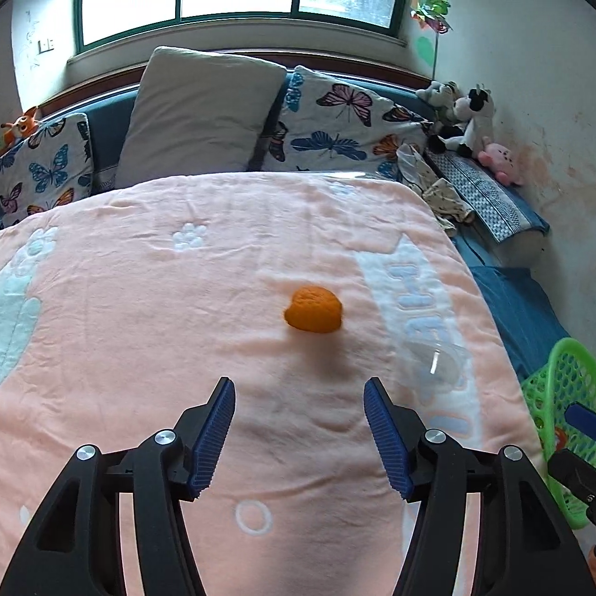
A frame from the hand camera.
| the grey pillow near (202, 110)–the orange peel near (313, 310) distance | 874 millimetres |
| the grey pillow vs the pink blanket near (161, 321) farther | the grey pillow |
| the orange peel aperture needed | 45 millimetres |
